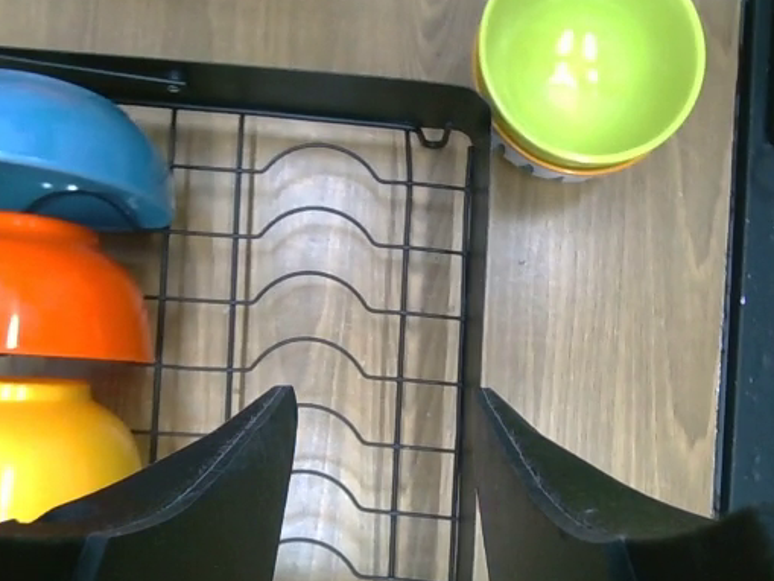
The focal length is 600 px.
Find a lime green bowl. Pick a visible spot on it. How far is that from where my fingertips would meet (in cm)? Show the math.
Where the fingertips would meet: at (381, 400), depth ≈ 14.9 cm
Lime green bowl: at (593, 55), depth ≈ 31.4 cm
Ahead = object depth - fingertip depth = 31.4 - 14.9 = 16.5 cm
Right of the fingertips ≈ 10.6 cm
Down from the fingertips ≈ -16.2 cm
Straight-line distance = √(ahead² + right² + down²) = √(16.5² + 10.6² + (-16.2)²) = 25.4 cm
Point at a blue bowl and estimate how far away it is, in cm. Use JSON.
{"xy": [9, 139], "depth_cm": 21.7}
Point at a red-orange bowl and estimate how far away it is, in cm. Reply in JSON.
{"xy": [19, 283], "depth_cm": 22.8}
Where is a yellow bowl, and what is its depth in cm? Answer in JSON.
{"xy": [9, 447], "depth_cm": 23.0}
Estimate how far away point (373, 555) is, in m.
0.337
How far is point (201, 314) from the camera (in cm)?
33.5
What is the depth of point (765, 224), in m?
0.360
